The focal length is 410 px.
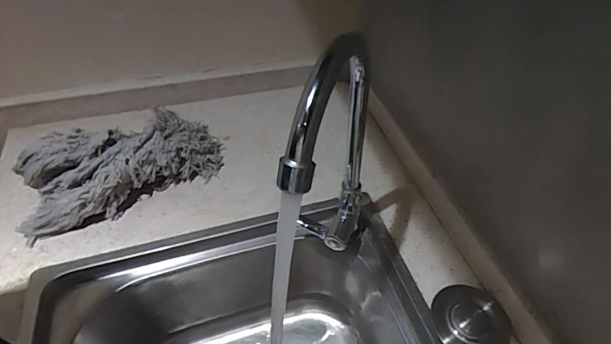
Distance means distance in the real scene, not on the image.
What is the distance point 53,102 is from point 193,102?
8.35 inches

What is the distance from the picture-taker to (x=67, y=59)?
2.296 feet

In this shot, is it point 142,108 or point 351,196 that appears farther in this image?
point 142,108

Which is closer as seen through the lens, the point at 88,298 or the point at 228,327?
the point at 88,298

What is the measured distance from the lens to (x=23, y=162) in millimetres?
546

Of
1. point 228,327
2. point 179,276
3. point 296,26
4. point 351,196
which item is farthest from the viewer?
point 296,26

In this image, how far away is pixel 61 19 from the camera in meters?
0.686

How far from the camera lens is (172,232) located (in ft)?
1.788

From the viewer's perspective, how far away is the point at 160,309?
557 millimetres

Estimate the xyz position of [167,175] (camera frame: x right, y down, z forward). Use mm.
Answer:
(-191, 5, 591)

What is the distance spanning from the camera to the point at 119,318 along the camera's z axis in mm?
508

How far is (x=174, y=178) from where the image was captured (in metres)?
0.603

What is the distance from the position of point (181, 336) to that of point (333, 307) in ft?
0.726

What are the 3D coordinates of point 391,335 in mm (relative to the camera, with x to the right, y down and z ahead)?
(132, 251, 621)

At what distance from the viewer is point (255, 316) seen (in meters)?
0.620

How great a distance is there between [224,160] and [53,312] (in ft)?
0.928

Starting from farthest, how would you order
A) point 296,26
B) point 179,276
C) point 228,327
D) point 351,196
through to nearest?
point 296,26
point 228,327
point 179,276
point 351,196

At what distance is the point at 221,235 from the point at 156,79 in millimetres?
315

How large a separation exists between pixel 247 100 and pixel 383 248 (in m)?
0.372

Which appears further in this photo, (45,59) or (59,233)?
(45,59)

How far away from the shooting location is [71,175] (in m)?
0.547

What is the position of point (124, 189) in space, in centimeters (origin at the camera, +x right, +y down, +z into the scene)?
(-23.4, 2.3, 55.9)

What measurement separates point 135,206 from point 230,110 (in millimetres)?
231
